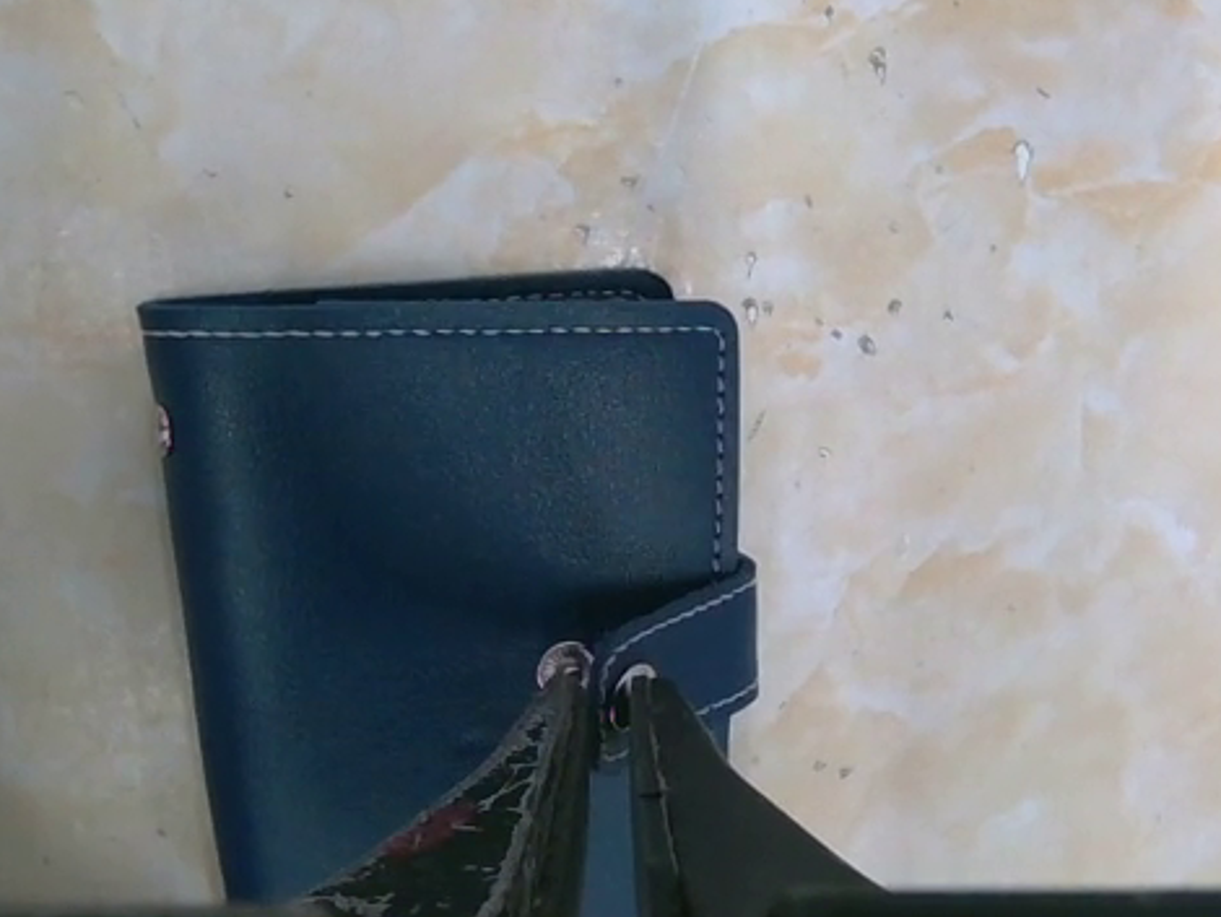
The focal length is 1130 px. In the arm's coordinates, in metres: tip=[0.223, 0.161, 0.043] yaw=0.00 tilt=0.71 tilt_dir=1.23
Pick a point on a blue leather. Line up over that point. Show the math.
Blue leather: pixel (453, 471)
Spot straight below the gripper: (587, 665)
Offset right in the image ~ -0.018 m
Offset up in the image ~ 0.029 m
Image right, in the arm's axes = (cos(yaw), sin(yaw)) = (cos(0.00), sin(0.00)) = (1.000, 0.000)
Image up, in the arm's axes = (-sin(yaw), cos(yaw)) = (0.000, 1.000)
Move = offset right * image right + offset up * image up = -0.018 * (1.000, 0.000) + 0.029 * (0.000, 1.000) = (-0.018, 0.029) m
Target = tip + move = (0.223, 0.161) + (-0.018, 0.029) = (0.205, 0.190) m
Length of the move = sqrt((-0.018)**2 + 0.029**2) = 0.034 m
Lined up before the move (within 0.02 m)? 0.034 >= 0.02, so no
